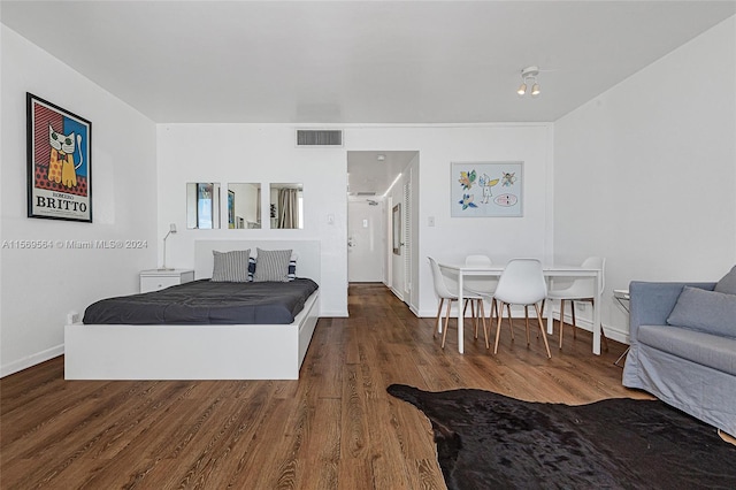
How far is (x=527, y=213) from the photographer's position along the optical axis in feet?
15.7

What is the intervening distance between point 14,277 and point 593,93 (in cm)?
539

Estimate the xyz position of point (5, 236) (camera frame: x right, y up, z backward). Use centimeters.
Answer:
(-261, 6, -264)

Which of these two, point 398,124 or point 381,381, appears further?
point 398,124

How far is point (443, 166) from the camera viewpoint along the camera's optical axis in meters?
4.77

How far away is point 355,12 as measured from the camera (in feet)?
8.01

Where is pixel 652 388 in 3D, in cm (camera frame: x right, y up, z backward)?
(177, -89, -227)

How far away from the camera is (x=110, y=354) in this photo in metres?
2.54

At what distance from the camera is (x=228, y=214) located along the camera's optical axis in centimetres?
473

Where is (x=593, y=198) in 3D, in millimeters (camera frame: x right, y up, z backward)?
(2429, 501, -3934)

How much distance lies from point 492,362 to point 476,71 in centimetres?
254

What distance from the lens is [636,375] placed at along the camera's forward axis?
94.1 inches

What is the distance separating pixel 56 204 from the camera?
3045mm

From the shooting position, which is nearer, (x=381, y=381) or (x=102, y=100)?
(x=381, y=381)

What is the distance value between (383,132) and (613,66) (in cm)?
250

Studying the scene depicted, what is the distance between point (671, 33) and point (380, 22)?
2172 millimetres

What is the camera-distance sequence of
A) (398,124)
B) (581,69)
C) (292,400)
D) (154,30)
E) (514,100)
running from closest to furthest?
(292,400) → (154,30) → (581,69) → (514,100) → (398,124)

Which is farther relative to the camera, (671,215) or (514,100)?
(514,100)

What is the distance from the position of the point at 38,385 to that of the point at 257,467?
195cm

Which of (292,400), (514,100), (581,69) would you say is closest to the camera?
(292,400)

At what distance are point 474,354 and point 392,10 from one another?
2710mm

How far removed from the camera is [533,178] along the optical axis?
477 centimetres

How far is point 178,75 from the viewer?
335cm
